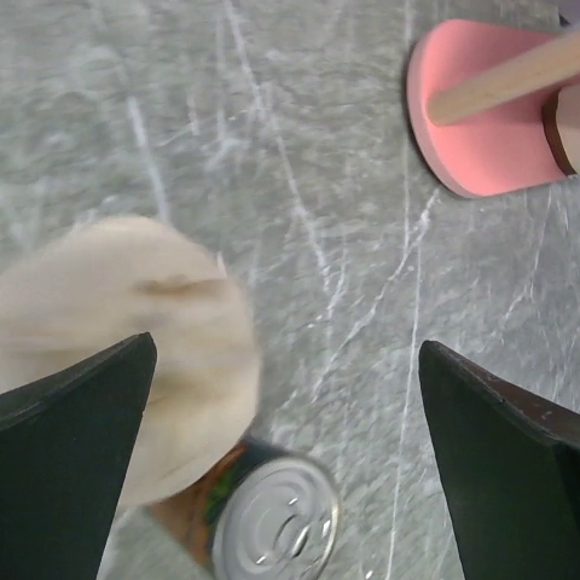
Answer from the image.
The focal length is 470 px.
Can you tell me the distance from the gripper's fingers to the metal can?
11.7cm.
